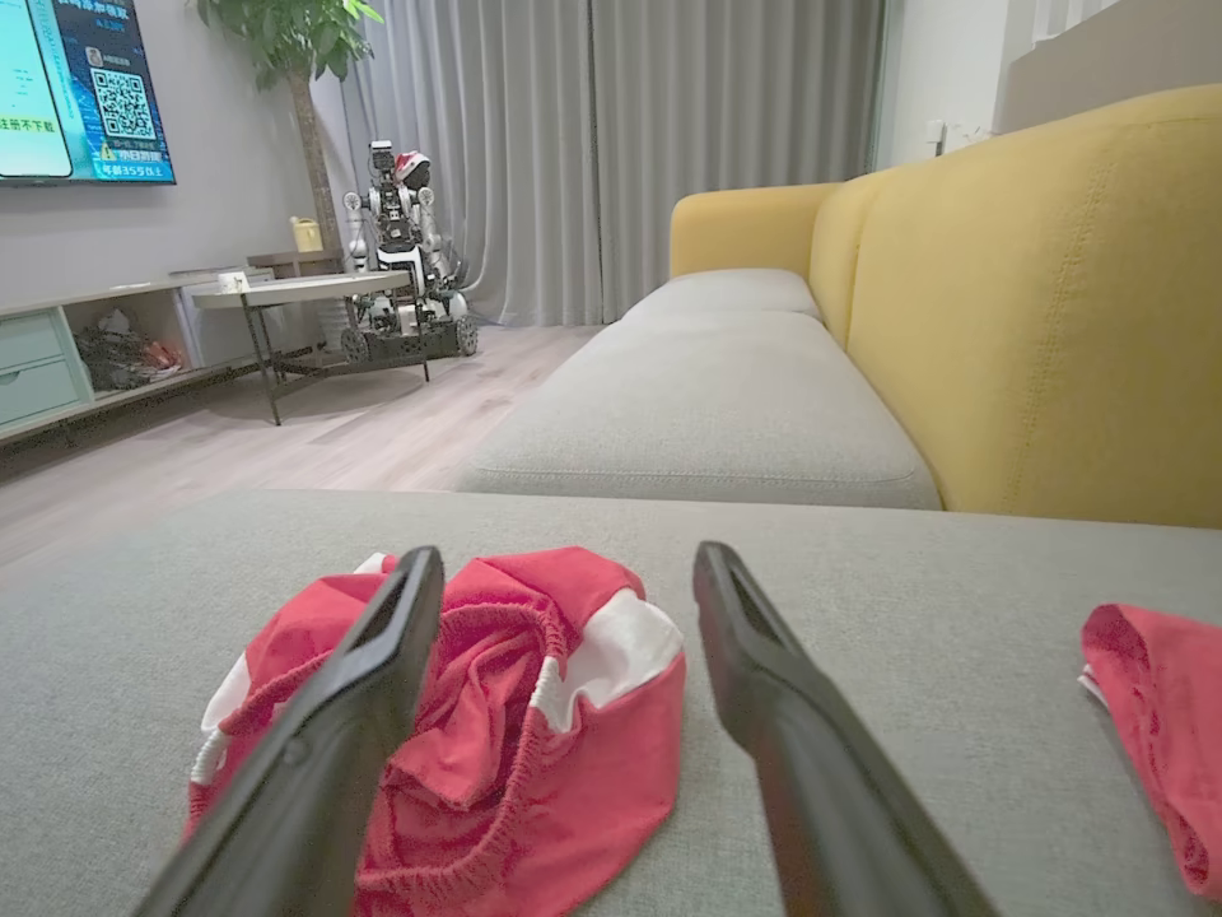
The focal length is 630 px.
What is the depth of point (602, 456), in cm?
73.7
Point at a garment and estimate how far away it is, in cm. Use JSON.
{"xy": [526, 797], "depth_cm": 22.9}
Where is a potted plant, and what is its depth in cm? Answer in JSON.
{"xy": [299, 33], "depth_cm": 309.3}
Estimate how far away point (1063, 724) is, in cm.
26.9
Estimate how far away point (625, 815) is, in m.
0.24
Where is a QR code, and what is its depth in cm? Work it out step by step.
Position in the image: (119, 87)
Edge pixels: (115, 71), (131, 138)
Span in the image = √((131 − 115)² + (138 − 71)²) = 69 px
Physical span ≈ 25.3 cm
Distance = focal length × physical span / span in the image = 630 × 25.3 / 69 = 231.0 cm
